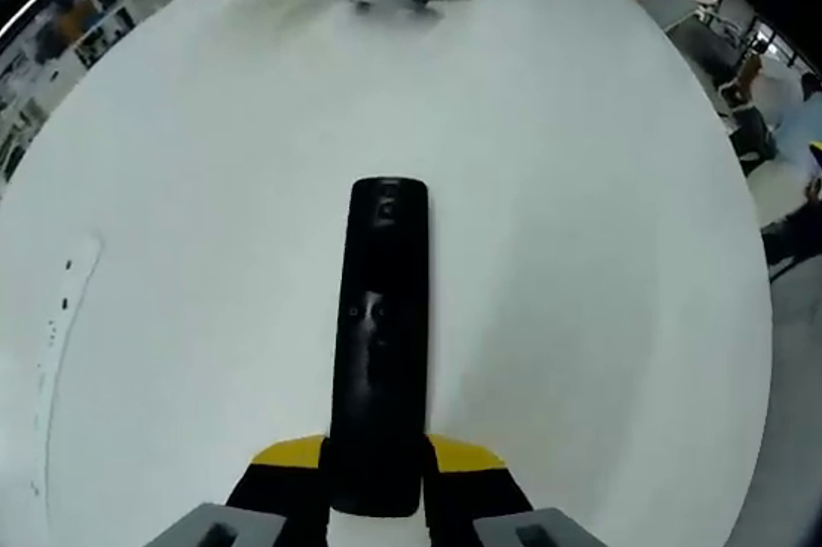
Prompt: Width across the remote control, please. I need it in centimeters.
Response: 3.5 centimetres

Prompt: Depth to the white worktop, please. I need it in centimeters.
Response: 16.5 centimetres

Prompt: Distance between the remote control located at (x=379, y=345) and the white worktop located at (x=188, y=196) please
I need it in centimeters.
Response: 15.2 centimetres

